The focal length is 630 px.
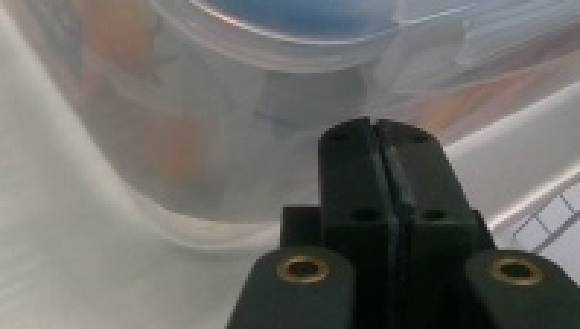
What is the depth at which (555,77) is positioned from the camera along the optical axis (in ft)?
0.535

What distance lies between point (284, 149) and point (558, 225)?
15.73 inches

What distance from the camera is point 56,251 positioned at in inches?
4.49

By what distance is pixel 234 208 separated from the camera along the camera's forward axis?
117mm

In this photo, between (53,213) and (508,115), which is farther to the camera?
(508,115)

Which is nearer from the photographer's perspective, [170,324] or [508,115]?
[170,324]

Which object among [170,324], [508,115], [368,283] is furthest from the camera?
[508,115]

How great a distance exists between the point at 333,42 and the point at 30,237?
0.071 meters

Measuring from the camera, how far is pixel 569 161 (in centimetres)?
16.9

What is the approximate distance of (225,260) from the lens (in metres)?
0.120

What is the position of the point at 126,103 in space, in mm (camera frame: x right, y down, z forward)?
(-27, -10, 108)

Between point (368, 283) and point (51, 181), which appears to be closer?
point (368, 283)

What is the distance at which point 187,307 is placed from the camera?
114 millimetres

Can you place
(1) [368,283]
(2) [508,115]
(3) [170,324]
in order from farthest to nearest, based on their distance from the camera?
(2) [508,115] > (3) [170,324] > (1) [368,283]

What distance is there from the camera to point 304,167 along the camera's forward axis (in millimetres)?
105

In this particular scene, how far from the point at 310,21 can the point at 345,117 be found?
0.096ft

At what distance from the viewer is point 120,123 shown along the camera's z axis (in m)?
0.113

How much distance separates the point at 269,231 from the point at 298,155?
2.4 cm

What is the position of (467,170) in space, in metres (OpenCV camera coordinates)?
(0.044, 0.002, 0.154)

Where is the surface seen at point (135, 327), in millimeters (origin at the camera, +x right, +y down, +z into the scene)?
(-26, 28, 108)

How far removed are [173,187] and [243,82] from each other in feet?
0.108

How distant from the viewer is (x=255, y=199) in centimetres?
11.4

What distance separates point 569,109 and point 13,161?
0.149 meters
